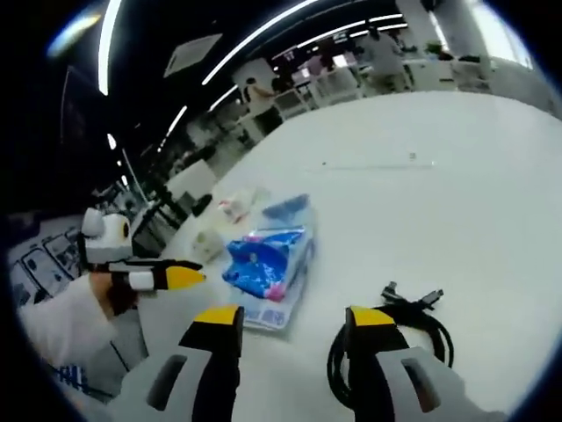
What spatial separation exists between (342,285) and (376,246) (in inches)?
2.48

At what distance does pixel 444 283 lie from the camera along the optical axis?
13.3 centimetres

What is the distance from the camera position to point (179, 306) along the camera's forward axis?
0.310 m

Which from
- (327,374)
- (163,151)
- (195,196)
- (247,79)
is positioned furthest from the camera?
(163,151)

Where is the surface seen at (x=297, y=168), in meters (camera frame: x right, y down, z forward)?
(0.016, -0.130, 0.464)

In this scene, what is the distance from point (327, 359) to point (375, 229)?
167 millimetres

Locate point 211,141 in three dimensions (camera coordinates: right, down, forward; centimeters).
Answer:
(-218.2, -211.0, 442.8)

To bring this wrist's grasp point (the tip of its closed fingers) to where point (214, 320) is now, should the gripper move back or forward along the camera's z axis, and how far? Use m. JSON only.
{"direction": "back", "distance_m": 0.044}

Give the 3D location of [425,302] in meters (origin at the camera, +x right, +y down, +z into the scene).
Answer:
(0.119, 0.074, 0.120)

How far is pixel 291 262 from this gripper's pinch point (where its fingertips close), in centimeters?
8.5

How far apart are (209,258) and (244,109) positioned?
5046 millimetres

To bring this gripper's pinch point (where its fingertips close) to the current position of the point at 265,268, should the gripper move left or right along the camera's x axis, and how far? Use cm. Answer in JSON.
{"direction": "left", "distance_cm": 4.7}

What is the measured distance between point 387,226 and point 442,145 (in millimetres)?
239

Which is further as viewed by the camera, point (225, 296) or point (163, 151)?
point (163, 151)

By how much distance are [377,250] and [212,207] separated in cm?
52.6

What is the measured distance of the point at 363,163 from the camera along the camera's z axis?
0.342m

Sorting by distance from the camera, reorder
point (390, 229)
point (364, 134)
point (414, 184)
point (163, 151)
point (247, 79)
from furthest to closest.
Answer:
point (163, 151), point (247, 79), point (364, 134), point (414, 184), point (390, 229)

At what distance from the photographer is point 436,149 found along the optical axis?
259 millimetres

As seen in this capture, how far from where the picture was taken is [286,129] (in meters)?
0.838

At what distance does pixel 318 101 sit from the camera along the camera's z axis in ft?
10.142

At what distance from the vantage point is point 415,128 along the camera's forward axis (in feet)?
1.114

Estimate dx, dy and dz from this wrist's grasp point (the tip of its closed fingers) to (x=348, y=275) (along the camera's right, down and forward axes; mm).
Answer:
(55, 11, 76)

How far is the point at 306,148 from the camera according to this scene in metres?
0.534

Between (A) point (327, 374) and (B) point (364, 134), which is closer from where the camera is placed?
(A) point (327, 374)

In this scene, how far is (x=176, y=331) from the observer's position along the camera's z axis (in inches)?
10.28

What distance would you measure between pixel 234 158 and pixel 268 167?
3.932m

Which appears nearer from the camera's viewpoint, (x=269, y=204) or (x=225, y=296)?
(x=225, y=296)
